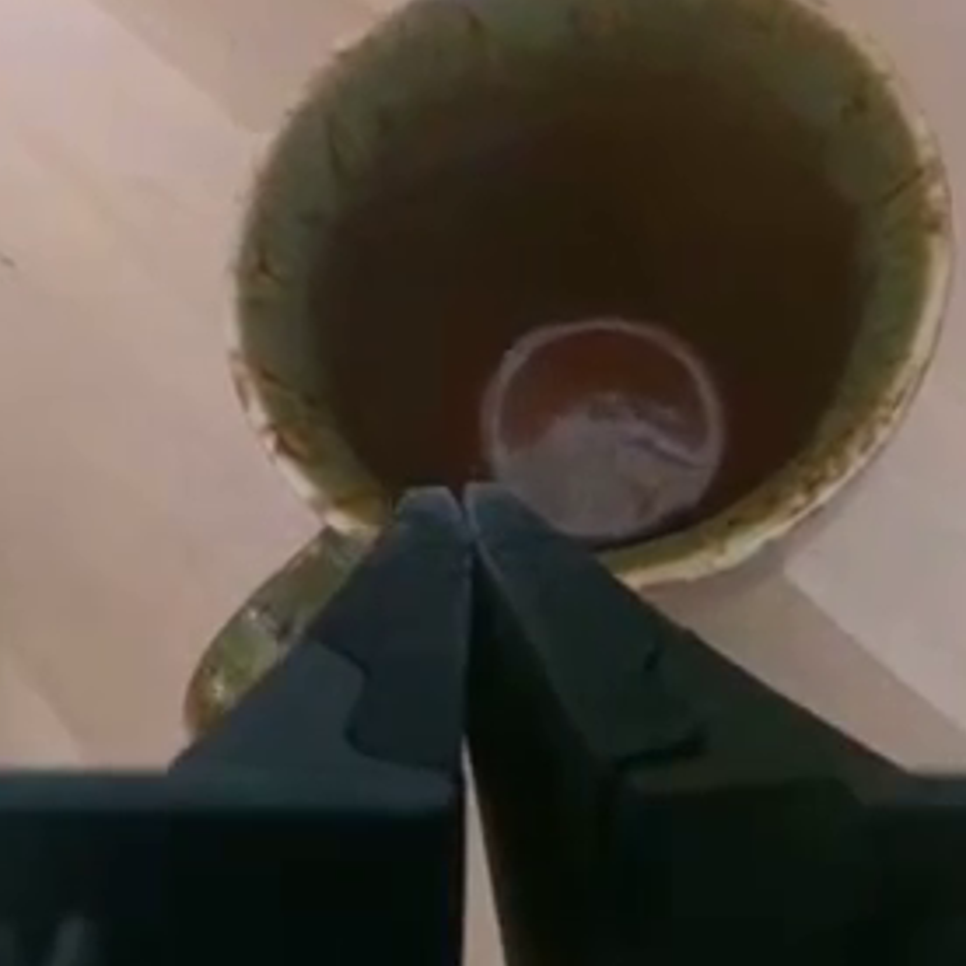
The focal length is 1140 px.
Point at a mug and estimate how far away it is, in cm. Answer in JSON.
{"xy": [596, 246], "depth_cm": 23.1}
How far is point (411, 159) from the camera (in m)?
0.195
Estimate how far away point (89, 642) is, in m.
0.279
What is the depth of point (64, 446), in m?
0.298
